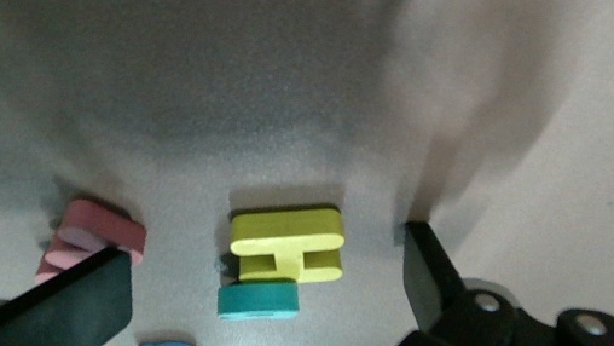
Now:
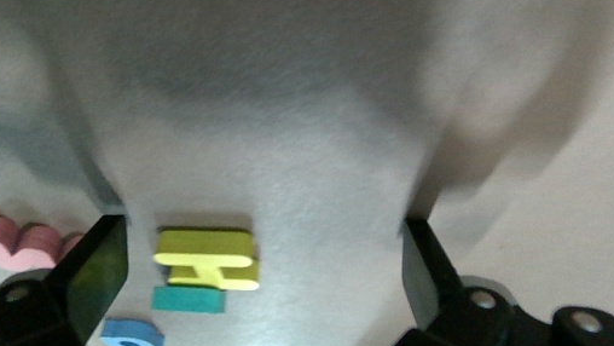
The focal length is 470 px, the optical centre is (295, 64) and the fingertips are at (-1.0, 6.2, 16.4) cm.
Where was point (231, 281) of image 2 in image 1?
[312, 271]
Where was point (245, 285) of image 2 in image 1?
[328, 274]
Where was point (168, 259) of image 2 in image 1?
[244, 248]
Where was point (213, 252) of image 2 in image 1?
[298, 233]
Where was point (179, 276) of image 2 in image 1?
[252, 270]
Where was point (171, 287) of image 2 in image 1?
[242, 285]
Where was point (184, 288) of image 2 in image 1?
[257, 285]
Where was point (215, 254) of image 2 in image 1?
[302, 236]
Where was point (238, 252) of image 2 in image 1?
[329, 230]
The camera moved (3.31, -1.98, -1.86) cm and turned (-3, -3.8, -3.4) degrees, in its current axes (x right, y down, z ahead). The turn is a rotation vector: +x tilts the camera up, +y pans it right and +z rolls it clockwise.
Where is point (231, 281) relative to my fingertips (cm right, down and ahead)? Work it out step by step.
In image 1: (312, 271)
Lens distortion: small
With the camera's turn undone = (312, 271) rotated by (3, 3.8, 3.4) degrees = (331, 245)
Parallax in x = 331 - 231 = 100 px
Pixels from centre = 331 - 295 = 36 px
Depth = (focal length * move right - pixels from centre * move ahead) / parallax = (470 * 3.31 - 36 * (-1.86)) / 100 = (1555.7 - (-66.96)) / 100 = 1622.66 / 100 = 16.2 cm
Right of the camera = (x - centre x) * depth / focal length = (231 - 295) * 16.2 / 470 = -2.2 cm
Down from the camera = (y - centre y) * depth / focal length = (281 - 64) * 16.2 / 470 = 7.5 cm
From the fingertips = (right, down, depth) - fingertips = (-2.2, 7.5, 16.2) - (-1.0, 6.2, 16.4) = (-1.2, 1.3, -0.2) cm
Is that point where the fingertips would close? maybe
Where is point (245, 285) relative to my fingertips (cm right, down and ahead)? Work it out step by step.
In image 1: (328, 274)
Lens distortion: small
With the camera's turn undone = (328, 274) rotated by (3, 3.8, 3.4) degrees = (347, 249)
Parallax in x = 347 - 245 = 102 px
Pixels from centre = 347 - 295 = 52 px
Depth = (focal length * move right - pixels from centre * move ahead) / parallax = (470 * 3.31 - 52 * (-1.86)) / 102 = (1555.7 - (-96.72)) / 102 = 1652.42 / 102 = 16.2 cm
Right of the camera = (x - centre x) * depth / focal length = (245 - 295) * 16.2 / 470 = -1.7 cm
Down from the camera = (y - centre y) * depth / focal length = (285 - 64) * 16.2 / 470 = 7.6 cm
From the fingertips = (right, down, depth) - fingertips = (-1.7, 7.6, 16.2) - (-1.0, 6.2, 16.4) = (-0.7, 1.4, -0.2) cm
Is that point where the fingertips would close? maybe
